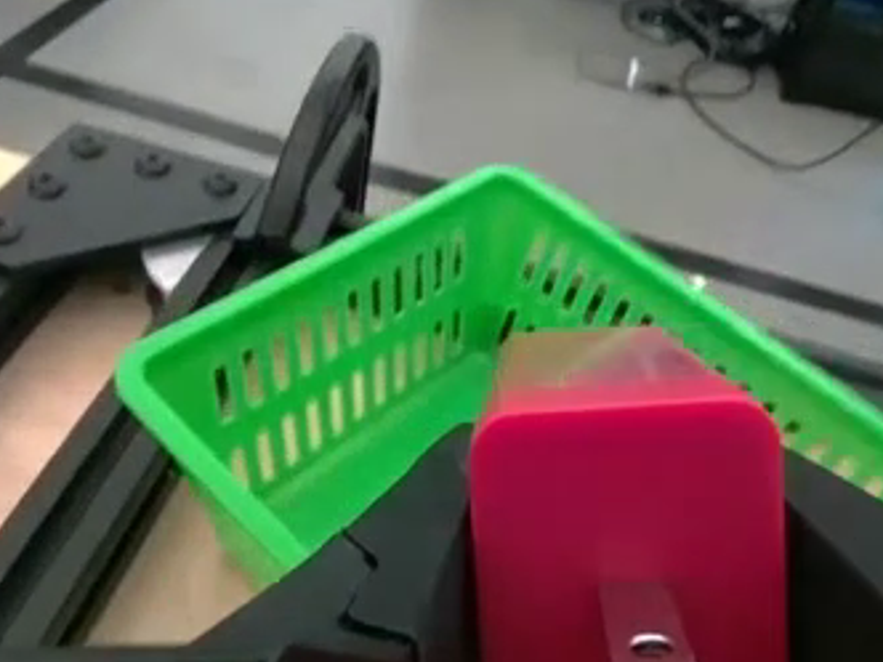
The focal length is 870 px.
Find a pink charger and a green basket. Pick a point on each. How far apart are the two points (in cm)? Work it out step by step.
Pink charger: at (629, 495), depth ≈ 7.9 cm
Green basket: at (296, 389), depth ≈ 19.4 cm
Offset in the image plane ≈ 6.0 cm
Depth offset = 19.4 - 7.9 = 11.5 cm
Distance = √(offset in the image plane² + depth offset²) = √(6.0² + 11.5²) = 13.0 cm
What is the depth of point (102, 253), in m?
0.224
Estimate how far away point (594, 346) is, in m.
0.114
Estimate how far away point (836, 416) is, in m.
0.188
